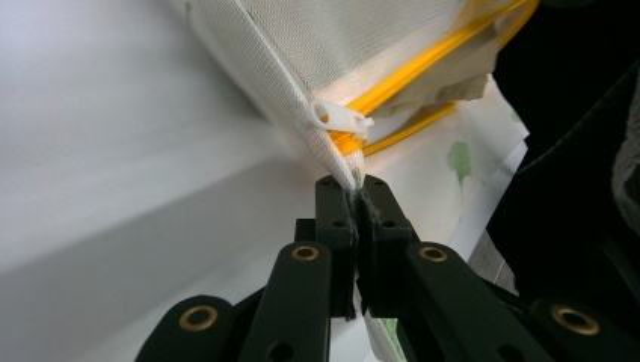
Q: Estimate depth: the spot at (141, 56). I need it in cm.
A: 12.5 cm
Q: distance camera the spot at (40, 284)
I need it in cm.
A: 8.7 cm
Q: Judging by depth only, is the spot at (103, 175) nearer to the viewer than the spot at (369, 239)? Reply YES or NO.
A: NO
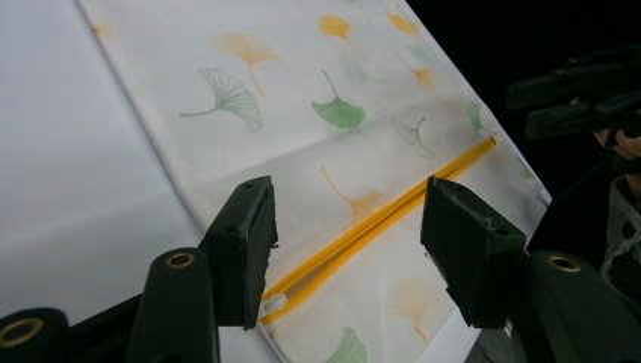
Q: Estimate depth: the spot at (466, 301). I need it in cm.
A: 7.7 cm
Q: distance camera the spot at (263, 344)
I need it in cm.
A: 16.4 cm
Q: Judging by depth only, is the spot at (222, 53) nearer to the viewer than the spot at (371, 97)? Reply YES or NO.
A: YES
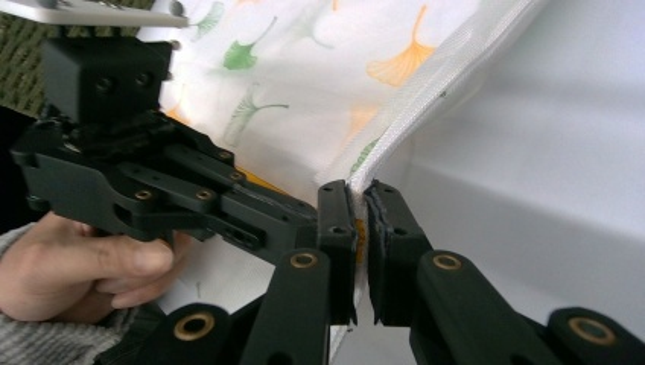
Q: Estimate depth: the spot at (487, 37). I need it in cm.
A: 9.8 cm
Q: distance camera the spot at (285, 286)
I need it in cm.
A: 6.1 cm
Q: Judging by depth only, is the spot at (60, 99) nearer to the viewer than the spot at (580, 216)? Reply YES or NO.
A: NO
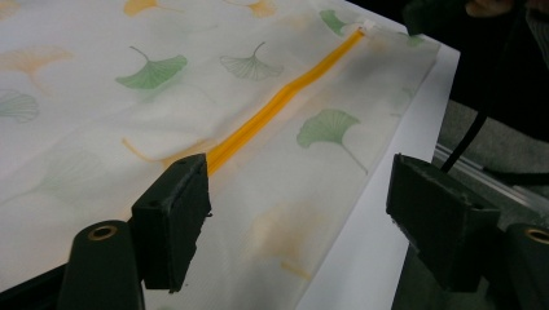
Q: Estimate depth: the spot at (465, 255). I need it in cm.
A: 6.7 cm
Q: distance camera the spot at (277, 191)
I need it in cm.
A: 17.3 cm
Q: Judging by depth only, is the spot at (266, 264) nearer to the viewer than the spot at (304, 189)? Reply YES or NO.
A: YES
